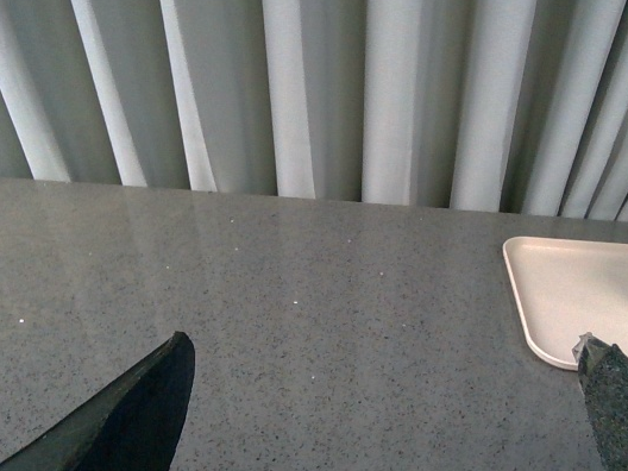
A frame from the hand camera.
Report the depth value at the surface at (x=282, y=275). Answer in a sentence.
The range from the camera to the surface at (x=282, y=275) is 53.9 cm.
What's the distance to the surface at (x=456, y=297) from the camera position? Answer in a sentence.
Looking through the camera, the surface at (x=456, y=297) is about 49.3 cm away.
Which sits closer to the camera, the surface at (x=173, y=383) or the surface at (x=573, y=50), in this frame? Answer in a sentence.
In the comparison between the surface at (x=173, y=383) and the surface at (x=573, y=50), the closer to the camera is the surface at (x=173, y=383).
